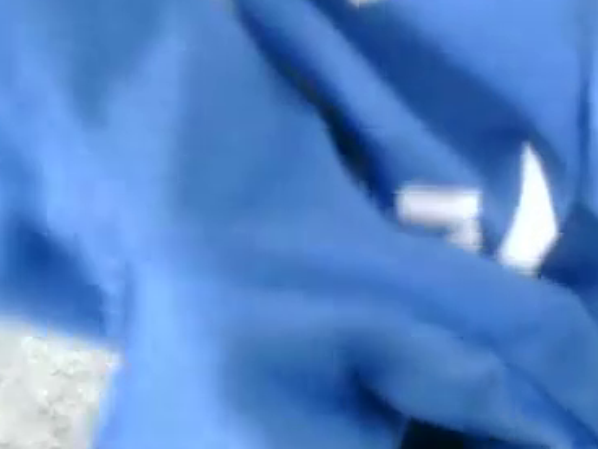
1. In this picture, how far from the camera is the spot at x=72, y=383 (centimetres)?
13.8 cm.
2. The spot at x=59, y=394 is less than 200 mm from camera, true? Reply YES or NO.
YES.
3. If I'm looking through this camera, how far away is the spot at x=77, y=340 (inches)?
5.2 in.
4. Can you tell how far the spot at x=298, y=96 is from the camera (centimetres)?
9.7 cm.
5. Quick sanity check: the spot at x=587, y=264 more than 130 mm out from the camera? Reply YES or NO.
NO.
